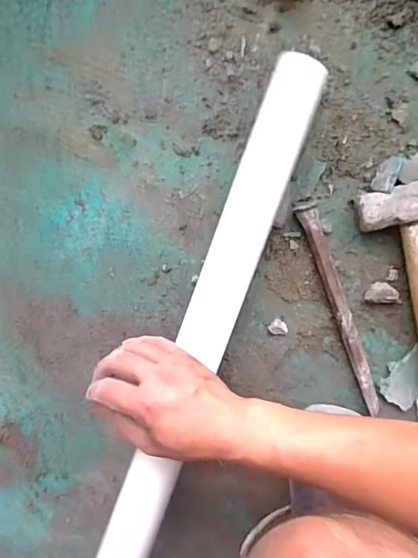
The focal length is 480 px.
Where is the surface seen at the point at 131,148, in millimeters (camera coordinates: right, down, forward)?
(-84, -139, 517)

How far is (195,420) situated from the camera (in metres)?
0.391

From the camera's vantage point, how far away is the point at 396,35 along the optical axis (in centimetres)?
48.8

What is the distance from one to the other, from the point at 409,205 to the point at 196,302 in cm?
23.1

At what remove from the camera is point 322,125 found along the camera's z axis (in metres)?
0.503

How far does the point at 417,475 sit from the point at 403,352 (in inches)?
8.04

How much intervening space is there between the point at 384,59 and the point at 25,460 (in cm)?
59.9

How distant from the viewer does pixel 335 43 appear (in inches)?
19.40

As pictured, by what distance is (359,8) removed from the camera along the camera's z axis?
0.486m

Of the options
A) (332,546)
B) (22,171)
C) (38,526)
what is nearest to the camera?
(332,546)

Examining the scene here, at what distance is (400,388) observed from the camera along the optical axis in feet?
1.727

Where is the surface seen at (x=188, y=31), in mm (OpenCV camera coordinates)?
(-21, -255, 499)

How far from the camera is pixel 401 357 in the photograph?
0.529 metres

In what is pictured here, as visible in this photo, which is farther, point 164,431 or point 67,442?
point 67,442

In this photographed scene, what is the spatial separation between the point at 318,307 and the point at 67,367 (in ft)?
0.972

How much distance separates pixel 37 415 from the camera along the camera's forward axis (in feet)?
1.849

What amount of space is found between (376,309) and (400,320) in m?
0.029

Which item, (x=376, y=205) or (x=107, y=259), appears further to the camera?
(x=107, y=259)

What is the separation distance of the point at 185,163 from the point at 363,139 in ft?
0.618

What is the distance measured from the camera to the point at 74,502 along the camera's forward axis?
22.49 inches

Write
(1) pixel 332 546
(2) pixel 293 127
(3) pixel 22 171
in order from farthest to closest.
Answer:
(3) pixel 22 171
(2) pixel 293 127
(1) pixel 332 546

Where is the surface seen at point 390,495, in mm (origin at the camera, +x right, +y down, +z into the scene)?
(134, 160, 350)
